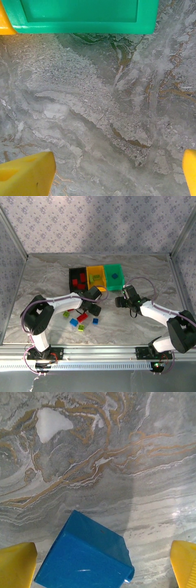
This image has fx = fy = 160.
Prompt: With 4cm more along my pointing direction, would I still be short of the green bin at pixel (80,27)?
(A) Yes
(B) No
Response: (A)

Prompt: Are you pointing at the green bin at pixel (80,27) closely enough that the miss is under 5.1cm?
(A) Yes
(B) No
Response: (B)

